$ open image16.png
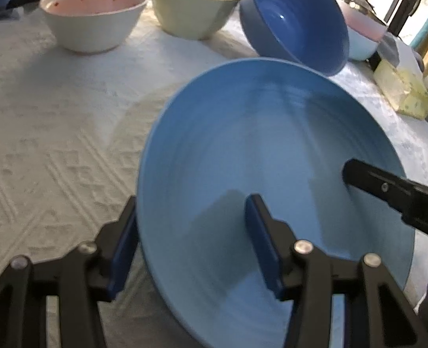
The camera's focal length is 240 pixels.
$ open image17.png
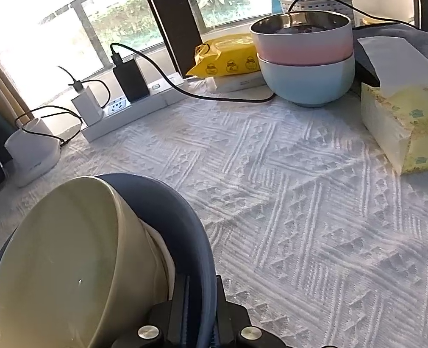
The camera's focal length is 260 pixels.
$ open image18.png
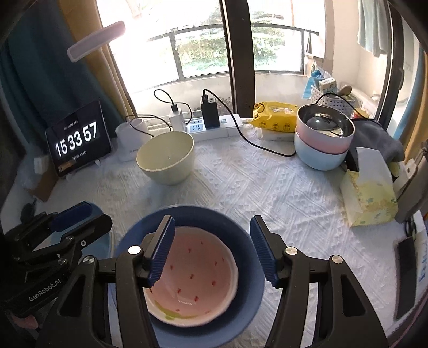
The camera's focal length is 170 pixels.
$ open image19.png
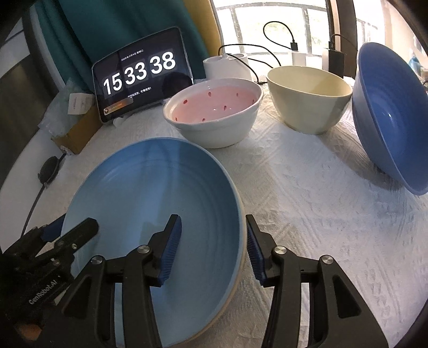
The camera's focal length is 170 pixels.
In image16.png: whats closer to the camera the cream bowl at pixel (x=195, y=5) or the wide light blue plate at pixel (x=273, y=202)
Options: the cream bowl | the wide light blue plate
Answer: the wide light blue plate
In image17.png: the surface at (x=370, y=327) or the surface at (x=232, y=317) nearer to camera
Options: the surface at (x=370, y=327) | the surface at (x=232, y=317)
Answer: the surface at (x=232, y=317)
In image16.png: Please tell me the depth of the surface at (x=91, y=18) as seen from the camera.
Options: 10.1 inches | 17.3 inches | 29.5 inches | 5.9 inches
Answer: 5.9 inches
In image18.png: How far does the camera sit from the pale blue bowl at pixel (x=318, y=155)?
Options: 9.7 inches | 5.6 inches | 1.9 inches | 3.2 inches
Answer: 9.7 inches
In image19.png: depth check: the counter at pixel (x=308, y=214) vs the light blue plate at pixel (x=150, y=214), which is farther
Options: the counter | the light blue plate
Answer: the light blue plate
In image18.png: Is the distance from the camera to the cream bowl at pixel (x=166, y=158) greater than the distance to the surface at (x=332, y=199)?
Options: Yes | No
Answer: Yes
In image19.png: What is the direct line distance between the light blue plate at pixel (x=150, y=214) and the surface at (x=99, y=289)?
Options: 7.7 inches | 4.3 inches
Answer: 4.3 inches
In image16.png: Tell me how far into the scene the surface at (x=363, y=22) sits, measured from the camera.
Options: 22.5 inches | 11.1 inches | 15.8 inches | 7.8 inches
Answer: 11.1 inches
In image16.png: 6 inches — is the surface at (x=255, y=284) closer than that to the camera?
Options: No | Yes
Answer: Yes
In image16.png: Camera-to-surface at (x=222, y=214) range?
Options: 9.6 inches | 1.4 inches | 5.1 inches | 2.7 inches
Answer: 5.1 inches
